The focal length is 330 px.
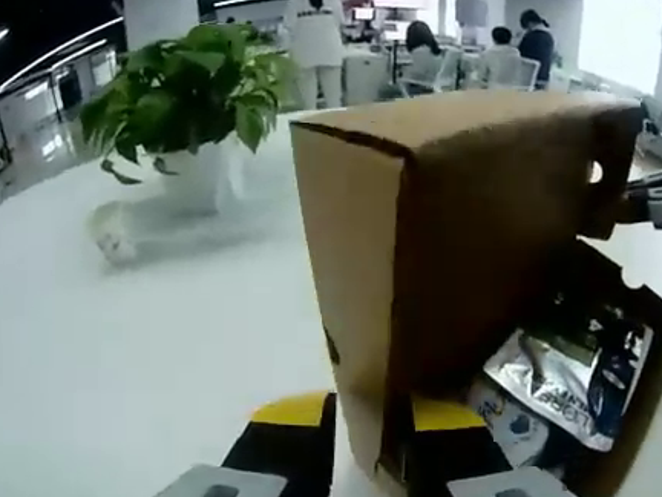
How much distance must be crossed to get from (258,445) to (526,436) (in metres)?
0.185

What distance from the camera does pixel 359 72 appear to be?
2802mm

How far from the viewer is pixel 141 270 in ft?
1.377

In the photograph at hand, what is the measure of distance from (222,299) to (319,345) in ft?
0.439

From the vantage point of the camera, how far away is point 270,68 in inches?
18.24

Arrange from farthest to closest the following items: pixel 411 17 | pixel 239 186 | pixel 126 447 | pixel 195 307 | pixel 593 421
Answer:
pixel 411 17 → pixel 239 186 → pixel 195 307 → pixel 126 447 → pixel 593 421

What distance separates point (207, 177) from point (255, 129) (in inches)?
5.47

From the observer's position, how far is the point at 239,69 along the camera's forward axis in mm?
414

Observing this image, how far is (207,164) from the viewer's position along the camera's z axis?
0.456 meters

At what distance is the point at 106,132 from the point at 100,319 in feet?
0.788

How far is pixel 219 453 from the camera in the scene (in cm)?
22.2

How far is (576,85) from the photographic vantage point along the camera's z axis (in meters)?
3.311

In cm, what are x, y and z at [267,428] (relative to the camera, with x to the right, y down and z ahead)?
(-1.9, 5.0, 8.0)

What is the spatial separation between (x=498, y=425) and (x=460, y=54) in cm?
329.8

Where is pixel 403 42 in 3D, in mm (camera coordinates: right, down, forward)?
(709, -2168, 2856)

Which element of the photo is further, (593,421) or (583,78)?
(583,78)

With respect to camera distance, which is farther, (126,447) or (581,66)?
(581,66)

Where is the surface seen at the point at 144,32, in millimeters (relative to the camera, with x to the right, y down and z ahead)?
(-2954, -3304, 3576)

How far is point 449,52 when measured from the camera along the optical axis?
249.7 cm

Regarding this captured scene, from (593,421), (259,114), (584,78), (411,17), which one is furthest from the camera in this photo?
(584,78)

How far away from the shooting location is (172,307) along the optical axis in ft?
1.182

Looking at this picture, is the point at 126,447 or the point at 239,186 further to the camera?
the point at 239,186

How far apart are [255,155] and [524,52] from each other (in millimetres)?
3479
